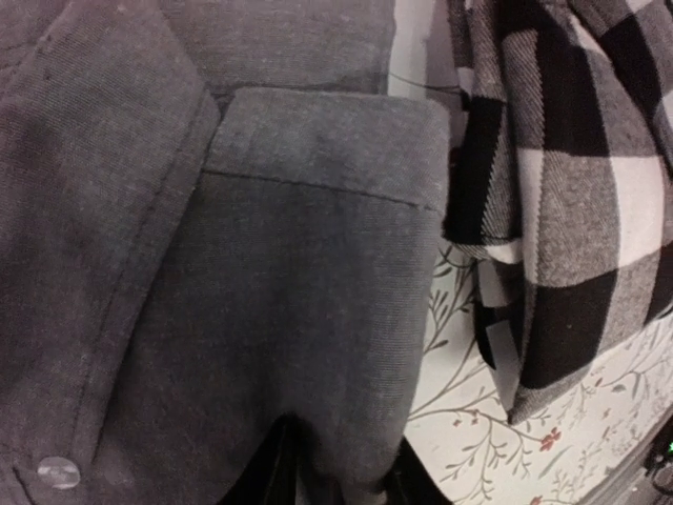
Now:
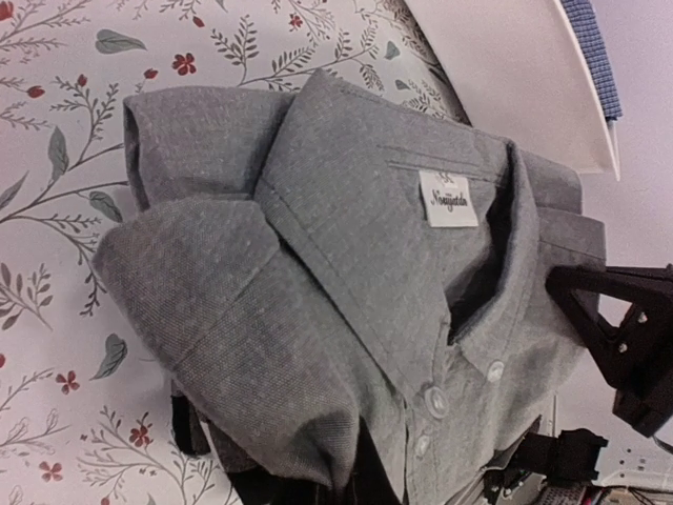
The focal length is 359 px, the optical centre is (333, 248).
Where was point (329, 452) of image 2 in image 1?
on the gripper
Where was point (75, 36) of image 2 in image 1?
out of view
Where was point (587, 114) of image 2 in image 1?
out of view
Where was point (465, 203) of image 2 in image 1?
out of view
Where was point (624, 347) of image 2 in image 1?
out of view
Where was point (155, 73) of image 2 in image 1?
out of view
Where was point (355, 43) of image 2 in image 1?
out of view
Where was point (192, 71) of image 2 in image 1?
out of view
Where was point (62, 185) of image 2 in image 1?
out of view
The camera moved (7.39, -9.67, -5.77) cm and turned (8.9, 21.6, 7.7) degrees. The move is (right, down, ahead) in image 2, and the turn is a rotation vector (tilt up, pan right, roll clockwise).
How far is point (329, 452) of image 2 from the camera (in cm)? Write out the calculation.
In image 1: it moves with the camera, so can't triangulate
Depth ≈ 7.3 cm
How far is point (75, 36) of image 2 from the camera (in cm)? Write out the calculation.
In image 1: out of view, so can't triangulate
Depth ≈ 14.4 cm
